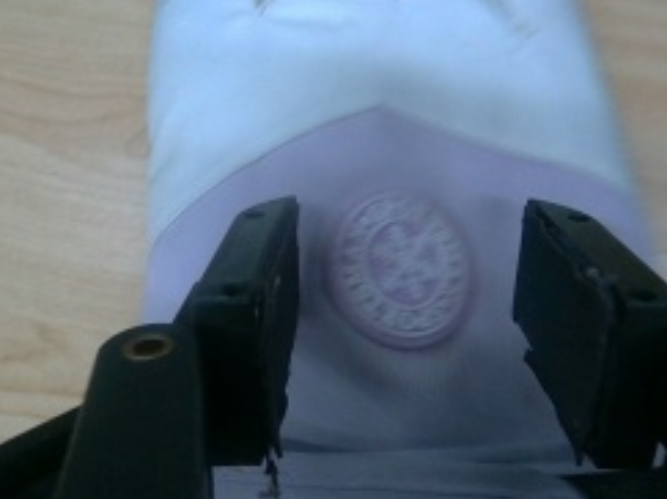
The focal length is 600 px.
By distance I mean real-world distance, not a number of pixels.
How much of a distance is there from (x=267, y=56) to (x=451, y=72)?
0.041 metres

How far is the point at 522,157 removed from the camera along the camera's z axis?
4.02 inches

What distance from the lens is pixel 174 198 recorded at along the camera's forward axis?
11.9 cm

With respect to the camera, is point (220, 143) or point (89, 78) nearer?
point (220, 143)

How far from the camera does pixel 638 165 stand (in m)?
0.151

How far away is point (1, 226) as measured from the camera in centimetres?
15.9

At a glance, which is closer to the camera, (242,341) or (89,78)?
(242,341)

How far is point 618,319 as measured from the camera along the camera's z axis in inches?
2.73

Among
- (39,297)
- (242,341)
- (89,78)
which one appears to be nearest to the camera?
(242,341)

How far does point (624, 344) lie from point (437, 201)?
39mm

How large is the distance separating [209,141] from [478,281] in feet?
0.203

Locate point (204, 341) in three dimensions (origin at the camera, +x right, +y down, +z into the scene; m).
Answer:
(-0.015, 0.011, 0.072)

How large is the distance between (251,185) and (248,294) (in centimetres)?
3.3

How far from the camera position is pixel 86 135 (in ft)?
0.550

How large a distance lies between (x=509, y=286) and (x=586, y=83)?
1.94 inches

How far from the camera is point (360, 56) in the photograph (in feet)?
0.403

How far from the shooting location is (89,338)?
14.6 centimetres

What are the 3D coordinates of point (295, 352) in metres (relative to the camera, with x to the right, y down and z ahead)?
(-0.006, 0.016, 0.097)

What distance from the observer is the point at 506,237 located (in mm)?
100

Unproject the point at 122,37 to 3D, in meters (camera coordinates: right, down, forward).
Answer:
(-0.064, -0.065, 0.180)

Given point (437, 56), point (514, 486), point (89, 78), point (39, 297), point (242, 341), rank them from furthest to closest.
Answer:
point (89, 78)
point (39, 297)
point (437, 56)
point (514, 486)
point (242, 341)

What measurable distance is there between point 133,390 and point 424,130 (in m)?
0.062
